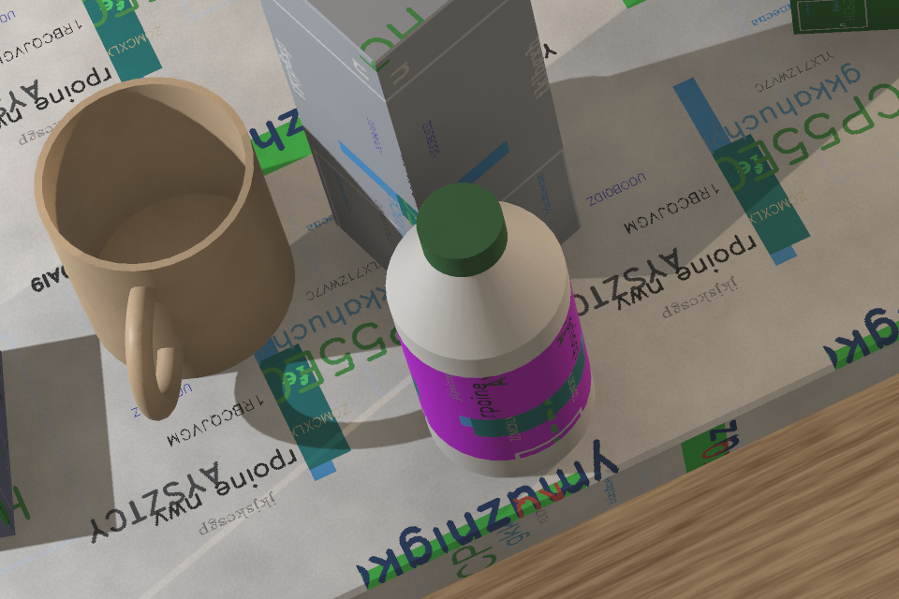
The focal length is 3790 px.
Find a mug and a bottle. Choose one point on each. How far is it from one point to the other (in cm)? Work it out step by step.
Mug: pixel (155, 205), depth ≈ 147.2 cm
Bottle: pixel (491, 333), depth ≈ 131.2 cm
Offset across the image ≈ 13.7 cm
Depth offset = 147.2 − 131.2 = 16.0 cm
Total distance = √(offset across the image² + depth offset²) = √(13.7² + 16.0²) = 21.1 cm
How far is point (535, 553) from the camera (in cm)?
237.6
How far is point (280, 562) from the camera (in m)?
1.397
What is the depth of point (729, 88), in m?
1.466
